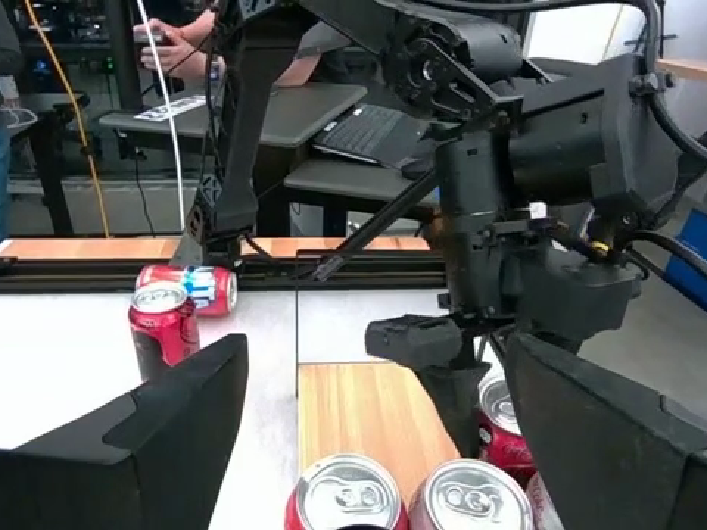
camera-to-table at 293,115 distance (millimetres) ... 1090
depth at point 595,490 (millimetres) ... 77
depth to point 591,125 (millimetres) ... 244
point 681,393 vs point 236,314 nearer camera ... point 236,314
